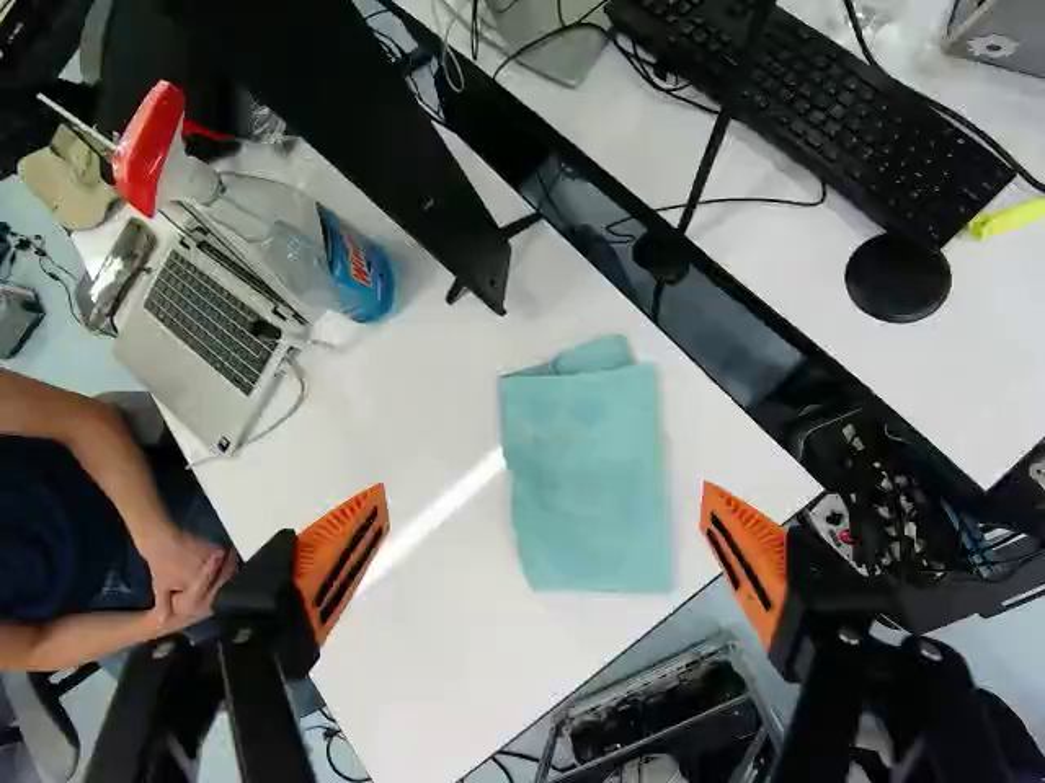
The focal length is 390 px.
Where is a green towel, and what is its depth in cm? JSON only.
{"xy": [591, 472], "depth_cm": 41.1}
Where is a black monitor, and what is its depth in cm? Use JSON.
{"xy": [353, 141], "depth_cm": 20.0}
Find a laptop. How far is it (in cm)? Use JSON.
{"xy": [211, 336], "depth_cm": 56.9}
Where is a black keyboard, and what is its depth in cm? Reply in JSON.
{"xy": [817, 108], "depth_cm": 38.3}
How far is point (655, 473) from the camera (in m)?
0.398
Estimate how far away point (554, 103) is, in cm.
47.8
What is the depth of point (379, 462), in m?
0.497
